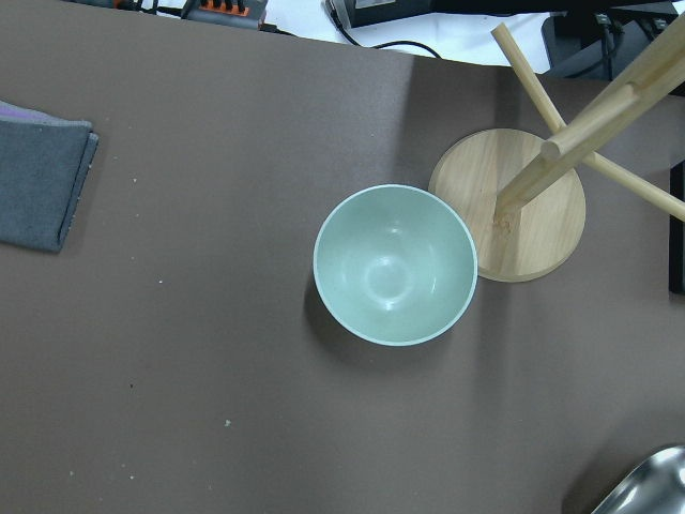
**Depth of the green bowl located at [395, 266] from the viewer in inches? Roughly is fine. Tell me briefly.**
Its depth is about 18 inches.

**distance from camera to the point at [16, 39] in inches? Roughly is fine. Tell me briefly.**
It's roughly 20 inches from the lens.

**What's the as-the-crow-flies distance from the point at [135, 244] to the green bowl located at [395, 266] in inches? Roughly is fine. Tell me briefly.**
About 9 inches apart.

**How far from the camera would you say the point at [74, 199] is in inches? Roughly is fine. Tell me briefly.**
About 18 inches.

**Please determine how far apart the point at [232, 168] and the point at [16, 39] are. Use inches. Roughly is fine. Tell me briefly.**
It comes to 10 inches.

